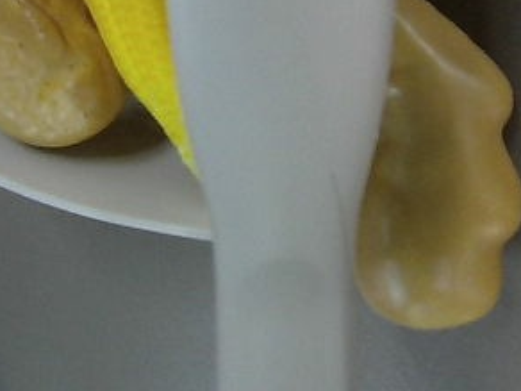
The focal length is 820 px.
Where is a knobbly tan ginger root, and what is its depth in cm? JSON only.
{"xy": [443, 168], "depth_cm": 18.7}
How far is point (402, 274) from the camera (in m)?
0.192
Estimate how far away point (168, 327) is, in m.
0.288
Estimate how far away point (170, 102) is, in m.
0.209
